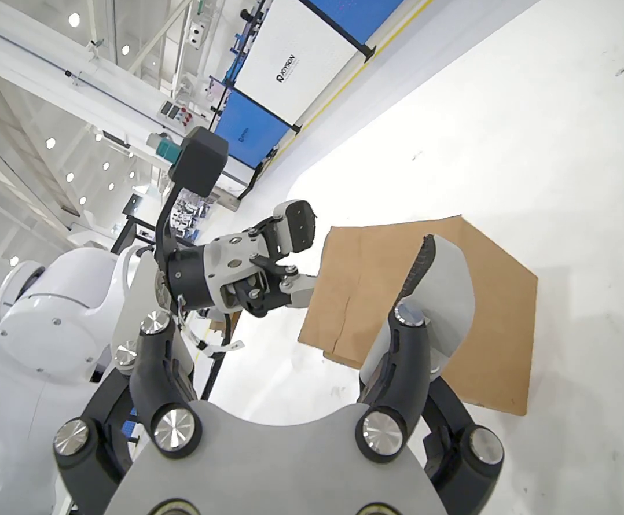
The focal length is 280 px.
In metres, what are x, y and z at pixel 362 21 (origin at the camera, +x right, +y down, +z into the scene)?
(0.451, -2.134, 2.373)

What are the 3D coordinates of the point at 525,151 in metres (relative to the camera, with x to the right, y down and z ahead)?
(0.161, -0.079, 0.209)

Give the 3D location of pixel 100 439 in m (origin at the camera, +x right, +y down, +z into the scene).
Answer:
(-0.053, 0.046, 0.066)

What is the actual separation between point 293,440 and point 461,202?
0.789 feet

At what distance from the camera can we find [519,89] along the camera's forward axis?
23.4 cm

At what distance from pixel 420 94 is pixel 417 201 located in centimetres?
18.5

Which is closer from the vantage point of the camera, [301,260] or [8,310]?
[8,310]

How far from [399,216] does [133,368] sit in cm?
27.9

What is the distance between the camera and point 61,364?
8.12 inches

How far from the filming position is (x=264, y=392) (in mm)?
381

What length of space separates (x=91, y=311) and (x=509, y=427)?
0.28 metres

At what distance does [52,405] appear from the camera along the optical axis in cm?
21.8

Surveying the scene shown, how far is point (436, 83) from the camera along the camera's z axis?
13.52 inches

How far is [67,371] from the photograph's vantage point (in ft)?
0.69

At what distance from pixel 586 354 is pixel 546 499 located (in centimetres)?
7.0

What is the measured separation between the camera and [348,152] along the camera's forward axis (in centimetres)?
48.5

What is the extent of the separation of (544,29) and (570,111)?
11.4 centimetres

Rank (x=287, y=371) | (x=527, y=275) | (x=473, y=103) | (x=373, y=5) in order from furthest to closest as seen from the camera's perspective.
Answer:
(x=373, y=5) → (x=287, y=371) → (x=473, y=103) → (x=527, y=275)

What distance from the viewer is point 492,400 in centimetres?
13.6

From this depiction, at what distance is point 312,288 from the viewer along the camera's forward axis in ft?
0.66

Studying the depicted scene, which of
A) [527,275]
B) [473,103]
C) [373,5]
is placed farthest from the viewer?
[373,5]

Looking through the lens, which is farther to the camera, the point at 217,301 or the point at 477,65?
the point at 477,65
